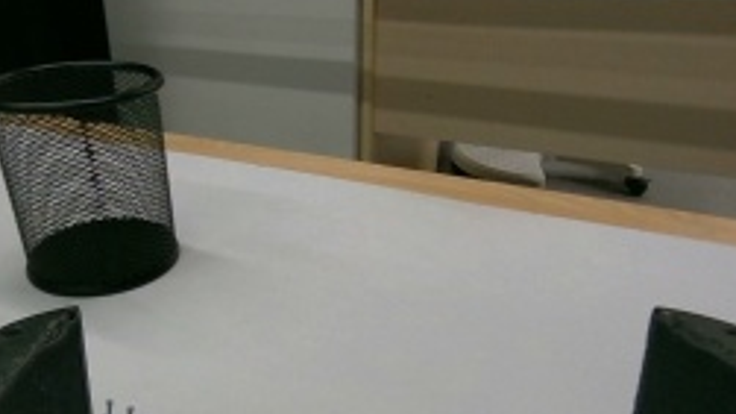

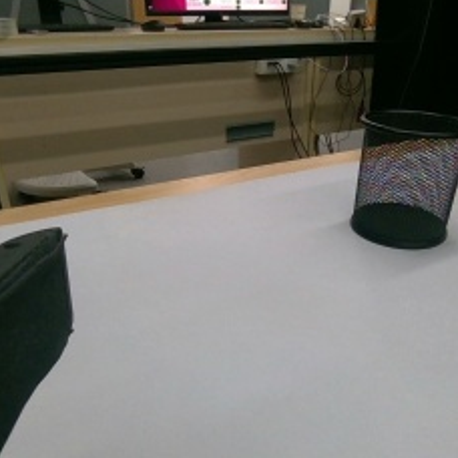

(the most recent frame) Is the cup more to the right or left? Right.
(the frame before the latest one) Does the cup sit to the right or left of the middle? Left.
